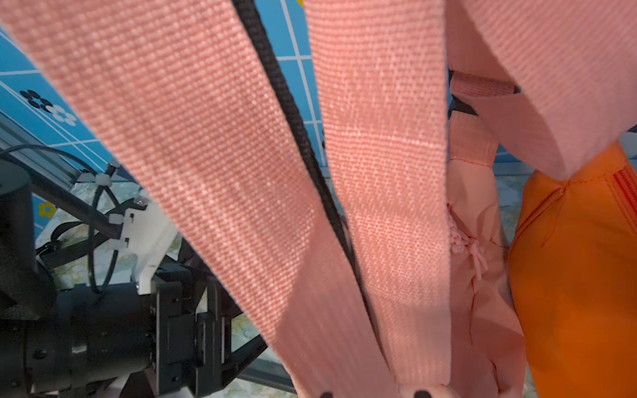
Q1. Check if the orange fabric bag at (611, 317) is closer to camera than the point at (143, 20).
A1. No.

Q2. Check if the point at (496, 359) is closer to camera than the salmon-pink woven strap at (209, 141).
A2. No.

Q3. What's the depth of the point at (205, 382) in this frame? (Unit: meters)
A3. 0.218

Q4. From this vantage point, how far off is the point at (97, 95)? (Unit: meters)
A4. 0.070

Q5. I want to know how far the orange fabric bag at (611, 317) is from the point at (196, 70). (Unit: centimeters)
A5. 30.0

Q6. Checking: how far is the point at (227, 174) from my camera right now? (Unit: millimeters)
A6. 82

